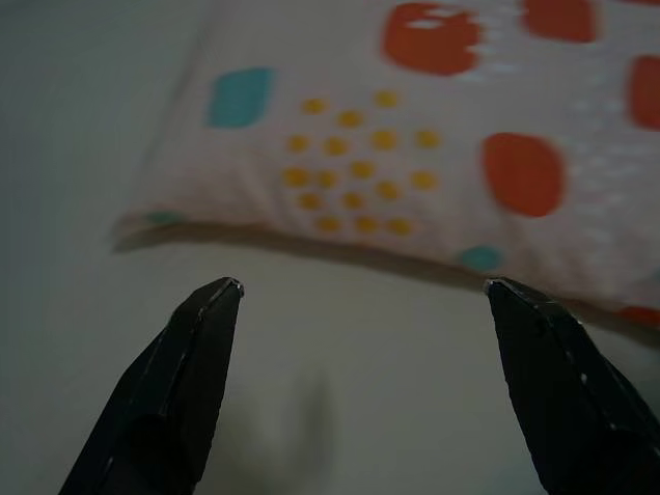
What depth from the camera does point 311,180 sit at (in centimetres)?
29.4

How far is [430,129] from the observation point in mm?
279

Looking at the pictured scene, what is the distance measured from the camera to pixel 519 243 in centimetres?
28.1

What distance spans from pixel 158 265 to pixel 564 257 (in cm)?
32.5

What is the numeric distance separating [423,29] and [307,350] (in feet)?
0.820

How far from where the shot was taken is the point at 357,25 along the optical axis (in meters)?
0.301

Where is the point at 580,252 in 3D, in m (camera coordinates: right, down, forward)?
(0.164, 0.004, 0.279)

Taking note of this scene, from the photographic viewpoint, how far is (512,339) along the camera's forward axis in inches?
3.84

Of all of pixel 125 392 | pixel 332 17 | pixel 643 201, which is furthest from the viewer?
pixel 332 17

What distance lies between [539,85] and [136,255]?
35.6cm

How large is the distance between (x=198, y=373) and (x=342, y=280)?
0.276 m

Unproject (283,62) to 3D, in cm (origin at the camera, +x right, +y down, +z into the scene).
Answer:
(-3.3, -13.0, 30.2)

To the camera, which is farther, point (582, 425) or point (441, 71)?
point (441, 71)

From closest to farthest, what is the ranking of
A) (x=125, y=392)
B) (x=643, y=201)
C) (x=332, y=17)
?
(x=125, y=392), (x=643, y=201), (x=332, y=17)

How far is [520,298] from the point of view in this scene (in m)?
0.098

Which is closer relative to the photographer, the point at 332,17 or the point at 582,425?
the point at 582,425

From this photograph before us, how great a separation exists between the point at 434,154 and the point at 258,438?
0.236m

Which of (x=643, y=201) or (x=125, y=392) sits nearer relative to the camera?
(x=125, y=392)

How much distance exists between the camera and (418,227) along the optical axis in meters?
0.291

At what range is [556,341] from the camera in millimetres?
79

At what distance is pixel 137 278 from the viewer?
1.252 ft

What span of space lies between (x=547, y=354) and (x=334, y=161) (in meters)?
0.223

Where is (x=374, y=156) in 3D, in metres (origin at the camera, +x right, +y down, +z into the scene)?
(0.029, -0.060, 0.282)
